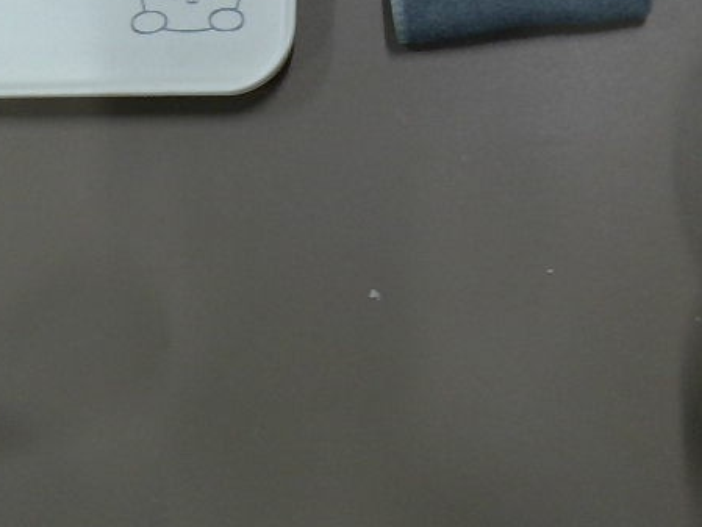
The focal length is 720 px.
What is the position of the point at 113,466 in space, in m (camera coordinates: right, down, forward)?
(-0.119, 0.102, 0.364)

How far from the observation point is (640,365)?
13.14 inches

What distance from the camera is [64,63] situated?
38.1 centimetres

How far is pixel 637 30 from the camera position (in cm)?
34.4

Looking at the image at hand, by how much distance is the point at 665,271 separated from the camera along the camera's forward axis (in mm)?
335

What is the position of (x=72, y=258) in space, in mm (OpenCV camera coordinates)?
(-144, -2, 375)

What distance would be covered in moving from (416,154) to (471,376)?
111 mm

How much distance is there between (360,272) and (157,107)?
137 millimetres

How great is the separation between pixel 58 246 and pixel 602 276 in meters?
0.273

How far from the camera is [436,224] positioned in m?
0.351

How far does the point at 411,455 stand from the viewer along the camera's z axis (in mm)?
345

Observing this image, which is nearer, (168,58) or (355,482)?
(355,482)

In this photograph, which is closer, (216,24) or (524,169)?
(524,169)

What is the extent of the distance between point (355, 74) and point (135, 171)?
123 mm

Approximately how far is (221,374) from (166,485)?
6.1 centimetres

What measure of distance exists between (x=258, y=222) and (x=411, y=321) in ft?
0.298

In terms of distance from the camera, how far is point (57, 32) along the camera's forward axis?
1.255 ft

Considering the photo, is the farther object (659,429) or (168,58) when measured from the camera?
(168,58)

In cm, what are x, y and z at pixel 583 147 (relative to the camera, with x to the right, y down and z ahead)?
(11.1, -5.5, 34.4)

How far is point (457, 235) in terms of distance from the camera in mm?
349

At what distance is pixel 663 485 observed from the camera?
0.329 m
